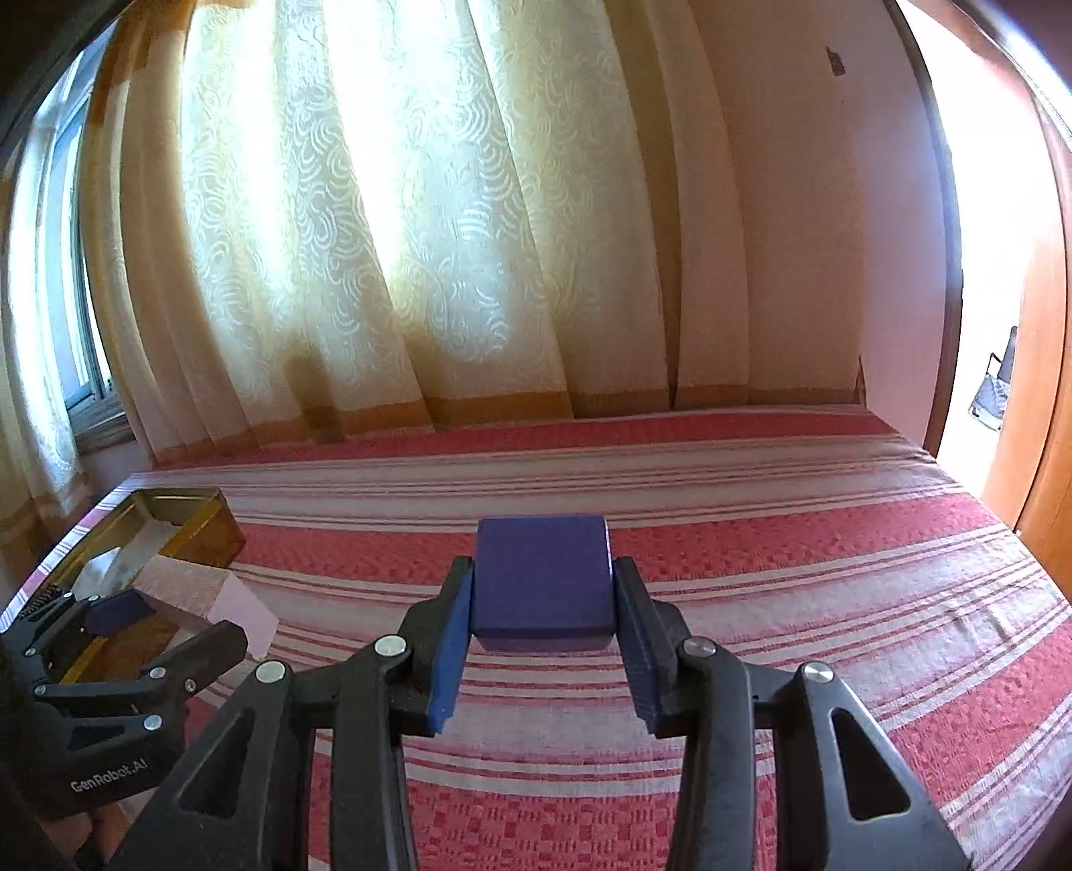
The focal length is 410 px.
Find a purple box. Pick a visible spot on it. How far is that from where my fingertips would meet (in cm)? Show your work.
Where the fingertips would meet: pixel (544, 575), depth ≈ 12.9 cm
Purple box: pixel (541, 581), depth ≈ 10.9 cm
Ahead = object depth − fingertip depth = 10.9 − 12.9 = -2.0 cm
Right of the fingertips ≈ -0.1 cm
Down from the fingertips ≈ -0.4 cm
Total distance = √(ahead² + right² + down²) = √((-2.0)² + (-0.1)² + (-0.4)²) = 2.0 cm
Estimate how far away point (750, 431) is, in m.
0.366
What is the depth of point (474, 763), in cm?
13.6
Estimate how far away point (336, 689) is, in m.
0.067
